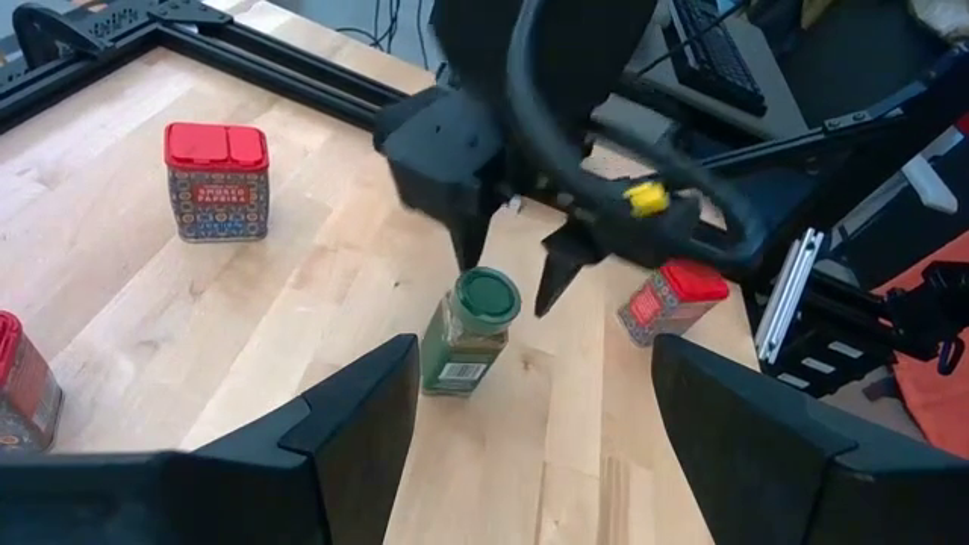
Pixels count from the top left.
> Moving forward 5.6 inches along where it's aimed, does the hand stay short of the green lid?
Yes
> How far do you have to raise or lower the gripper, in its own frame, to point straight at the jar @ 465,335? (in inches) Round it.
Down 3 inches
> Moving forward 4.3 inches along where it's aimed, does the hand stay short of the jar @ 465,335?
Yes
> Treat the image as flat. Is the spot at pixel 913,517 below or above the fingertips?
Below
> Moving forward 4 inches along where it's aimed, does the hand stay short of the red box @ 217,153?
Yes
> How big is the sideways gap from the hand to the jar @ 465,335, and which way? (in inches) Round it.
Left 1 inch
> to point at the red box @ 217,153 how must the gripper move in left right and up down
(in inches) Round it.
Left 8 inches, then up 1 inch
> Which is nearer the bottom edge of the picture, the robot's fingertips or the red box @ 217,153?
The robot's fingertips
